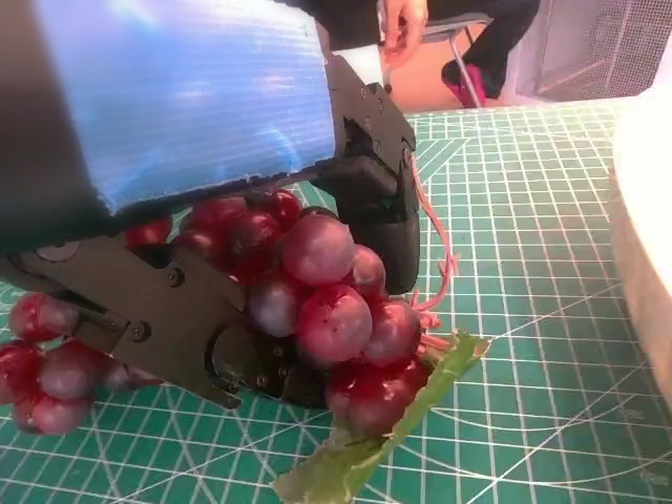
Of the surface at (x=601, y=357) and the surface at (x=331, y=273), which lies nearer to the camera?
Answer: The surface at (x=331, y=273) is closer.
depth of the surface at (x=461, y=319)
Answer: The camera is 153 millimetres from the surface at (x=461, y=319).
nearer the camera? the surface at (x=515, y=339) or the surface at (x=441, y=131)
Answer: The surface at (x=515, y=339) is in front.
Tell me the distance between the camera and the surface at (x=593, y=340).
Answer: That's 138 millimetres.
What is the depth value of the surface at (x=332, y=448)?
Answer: 113 millimetres, roughly.
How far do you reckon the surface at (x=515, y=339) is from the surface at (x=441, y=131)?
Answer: That's roughly 169 millimetres.
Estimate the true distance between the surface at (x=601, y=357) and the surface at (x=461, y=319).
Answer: About 45 millimetres, straight-line.
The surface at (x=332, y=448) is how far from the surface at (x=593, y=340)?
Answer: ~95 millimetres
